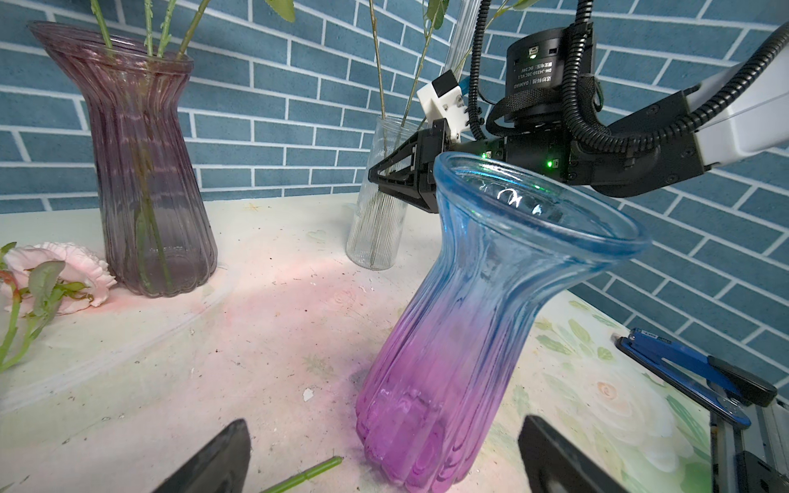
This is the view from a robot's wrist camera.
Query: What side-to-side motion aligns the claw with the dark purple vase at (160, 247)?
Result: 0.234m left
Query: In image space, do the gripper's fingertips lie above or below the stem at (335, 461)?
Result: above
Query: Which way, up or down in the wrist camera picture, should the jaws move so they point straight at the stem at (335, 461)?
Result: down
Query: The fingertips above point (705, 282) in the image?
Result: no
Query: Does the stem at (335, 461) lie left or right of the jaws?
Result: left
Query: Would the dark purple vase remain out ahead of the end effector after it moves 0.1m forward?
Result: yes
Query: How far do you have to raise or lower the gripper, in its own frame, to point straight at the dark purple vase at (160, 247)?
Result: 0.027m down
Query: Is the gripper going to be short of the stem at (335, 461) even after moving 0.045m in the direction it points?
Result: yes
